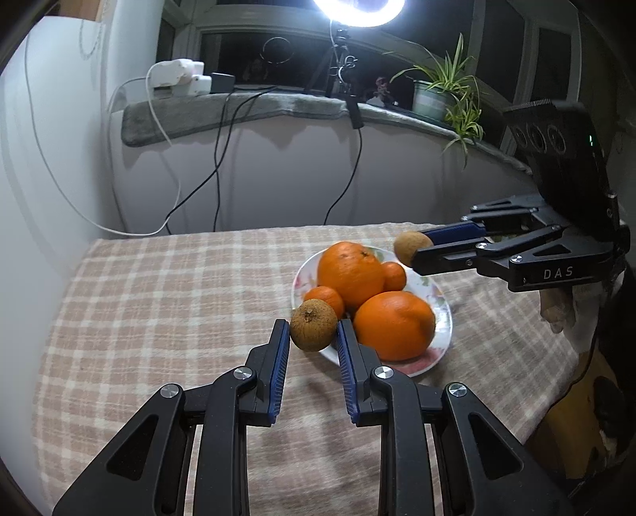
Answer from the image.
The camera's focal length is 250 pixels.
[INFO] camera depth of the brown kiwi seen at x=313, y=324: 11.6 centimetres
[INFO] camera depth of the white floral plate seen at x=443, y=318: 24.1 centimetres
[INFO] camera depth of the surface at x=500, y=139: 138.7 centimetres
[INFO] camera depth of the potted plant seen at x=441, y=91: 44.5 centimetres
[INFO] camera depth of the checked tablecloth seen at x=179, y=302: 24.2 centimetres
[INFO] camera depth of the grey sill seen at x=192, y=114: 33.4 centimetres
